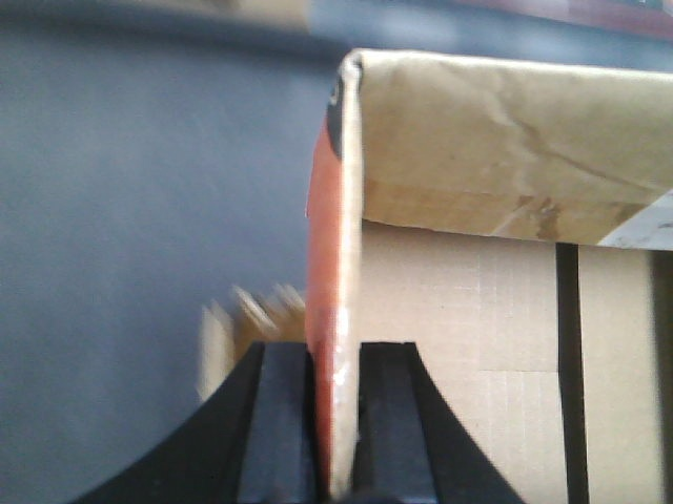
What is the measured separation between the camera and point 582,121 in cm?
14.4

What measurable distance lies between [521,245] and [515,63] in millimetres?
120

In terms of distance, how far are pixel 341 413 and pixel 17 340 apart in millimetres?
513

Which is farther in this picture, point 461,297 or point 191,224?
point 191,224

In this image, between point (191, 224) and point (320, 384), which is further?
point (191, 224)

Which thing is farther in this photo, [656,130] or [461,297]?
[461,297]

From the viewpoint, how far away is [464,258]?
0.743 ft

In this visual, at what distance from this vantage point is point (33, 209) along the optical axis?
58.5 cm

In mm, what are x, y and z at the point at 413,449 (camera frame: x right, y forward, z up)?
(13, 76, -32)

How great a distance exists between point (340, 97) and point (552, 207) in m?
0.107

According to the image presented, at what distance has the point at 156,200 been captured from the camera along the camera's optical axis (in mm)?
630

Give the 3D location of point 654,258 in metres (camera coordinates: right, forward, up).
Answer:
(0.164, 0.260, -0.015)

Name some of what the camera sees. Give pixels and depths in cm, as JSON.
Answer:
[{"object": "cardboard box", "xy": [474, 138], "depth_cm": 15.1}]

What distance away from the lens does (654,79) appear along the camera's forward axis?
134mm

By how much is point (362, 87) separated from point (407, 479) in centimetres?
8.9

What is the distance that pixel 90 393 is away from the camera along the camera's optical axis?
1.600ft

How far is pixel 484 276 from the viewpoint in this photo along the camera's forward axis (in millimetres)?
229

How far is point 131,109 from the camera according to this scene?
0.694m
